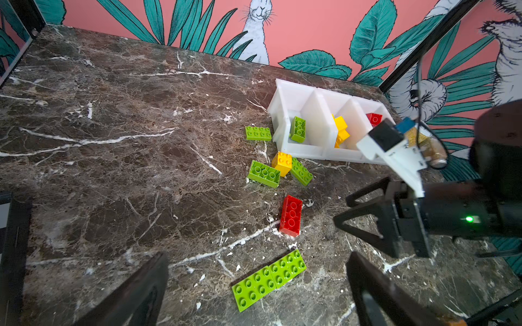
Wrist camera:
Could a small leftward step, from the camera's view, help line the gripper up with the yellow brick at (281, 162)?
No.
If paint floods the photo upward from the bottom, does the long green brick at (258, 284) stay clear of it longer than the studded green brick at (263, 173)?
No.
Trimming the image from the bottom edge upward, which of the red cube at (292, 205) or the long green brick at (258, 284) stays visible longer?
The red cube.
